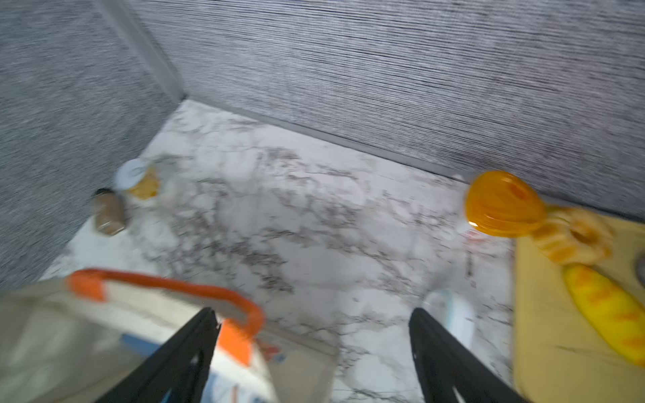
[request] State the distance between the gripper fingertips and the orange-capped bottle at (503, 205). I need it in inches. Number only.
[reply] 13.9
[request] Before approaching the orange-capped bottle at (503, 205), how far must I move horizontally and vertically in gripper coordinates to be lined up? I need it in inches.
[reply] right 10.5; down 2.6
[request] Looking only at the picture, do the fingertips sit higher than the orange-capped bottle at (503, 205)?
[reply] no
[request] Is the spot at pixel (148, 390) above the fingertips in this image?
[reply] no
